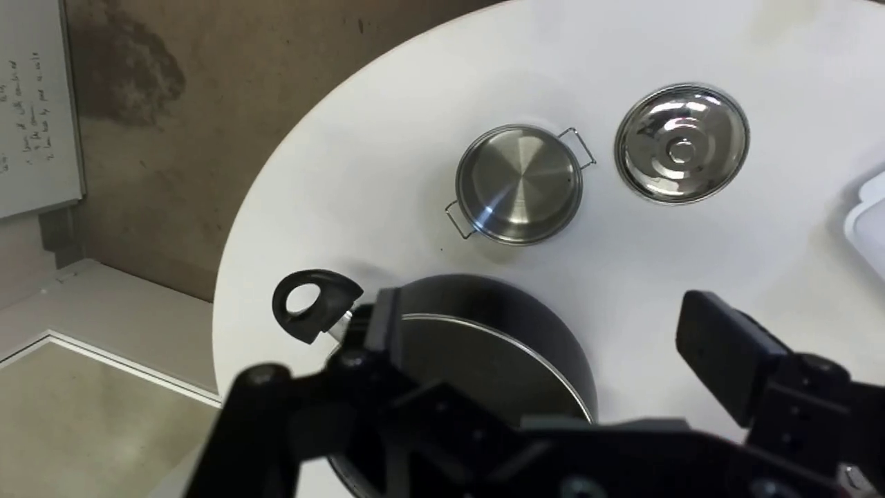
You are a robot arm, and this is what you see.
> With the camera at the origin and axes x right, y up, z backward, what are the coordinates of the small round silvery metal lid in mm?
185, 83, -396
